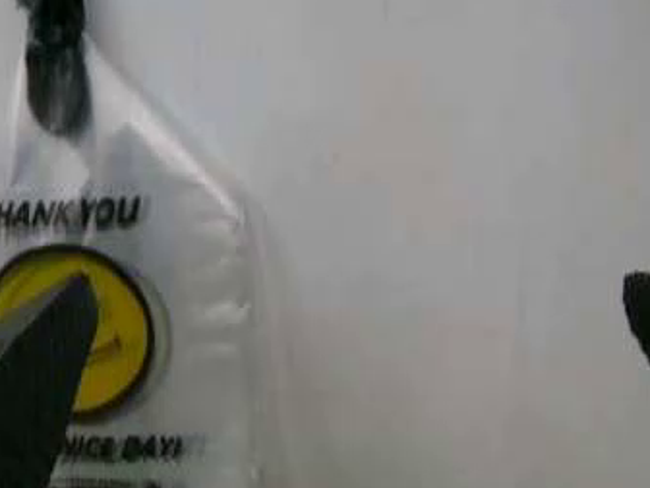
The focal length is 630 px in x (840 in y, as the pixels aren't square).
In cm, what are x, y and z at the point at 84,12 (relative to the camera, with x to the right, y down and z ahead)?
(-20.7, -14.8, 53.3)

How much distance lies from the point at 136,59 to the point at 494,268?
33.2 centimetres

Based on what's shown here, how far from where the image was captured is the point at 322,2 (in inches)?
20.08

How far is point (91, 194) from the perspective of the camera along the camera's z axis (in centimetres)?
53.2

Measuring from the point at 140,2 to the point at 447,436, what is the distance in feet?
1.262

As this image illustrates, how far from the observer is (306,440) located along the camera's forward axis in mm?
563

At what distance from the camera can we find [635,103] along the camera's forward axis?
479 millimetres

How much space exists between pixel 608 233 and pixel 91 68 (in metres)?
0.434

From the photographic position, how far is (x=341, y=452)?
559 mm

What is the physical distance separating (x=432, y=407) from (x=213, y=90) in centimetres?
27.6

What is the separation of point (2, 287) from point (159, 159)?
6.50 inches

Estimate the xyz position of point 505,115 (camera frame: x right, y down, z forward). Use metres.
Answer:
(0.140, -0.074, 0.497)

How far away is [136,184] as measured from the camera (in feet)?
1.738

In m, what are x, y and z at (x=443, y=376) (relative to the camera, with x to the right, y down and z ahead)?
(0.100, 0.085, 0.533)

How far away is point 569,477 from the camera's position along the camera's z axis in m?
0.527

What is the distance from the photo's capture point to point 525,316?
515 millimetres

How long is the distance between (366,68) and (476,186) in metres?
0.113

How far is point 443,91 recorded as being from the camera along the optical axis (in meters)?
0.503
